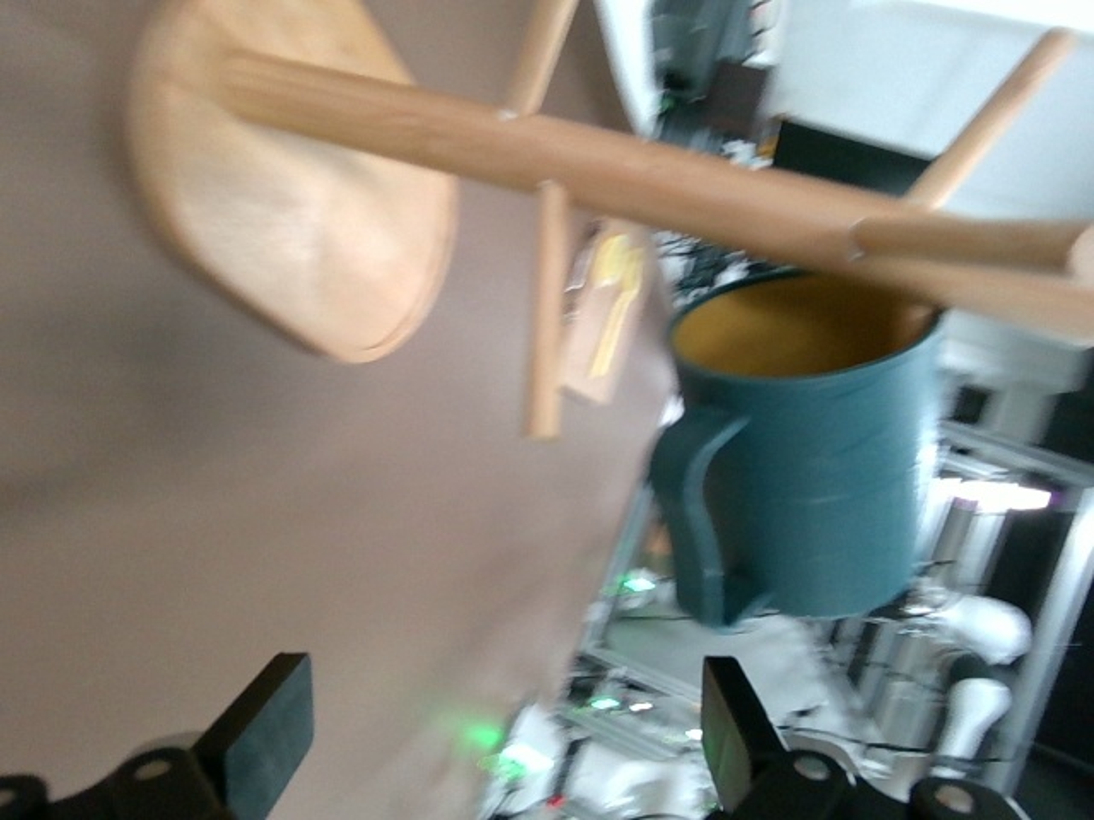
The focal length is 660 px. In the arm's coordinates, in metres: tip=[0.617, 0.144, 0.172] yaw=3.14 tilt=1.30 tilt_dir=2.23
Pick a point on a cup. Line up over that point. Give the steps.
Cup: pixel (821, 462)
Where the gripper would land: (3, 433)
Offset right in the picture ≈ 0.086 m
Offset up in the picture ≈ 0.006 m (as if seen from straight overhead; perspective puts the point's pixel below the landing spot)
Picture right, in the arm's axes = (cos(yaw), sin(yaw)) = (cos(3.14), sin(3.14)) = (-1.000, 0.002)
Picture up, in the arm's axes = (-sin(yaw), cos(yaw)) = (-0.002, -1.000)
Move = offset right * picture right + offset up * picture up = 0.086 * (-1.000, 0.002) + 0.006 * (-0.002, -1.000) = (-0.086, -0.006) m
New position = tip + move = (0.617, 0.144) + (-0.086, -0.006) = (0.531, 0.138) m
Distance to move = sqrt((-0.086)^2 + (-0.006)^2) = 0.086 m
Lined up before the move (within 0.02 m)? 0.086 >= 0.02, so no
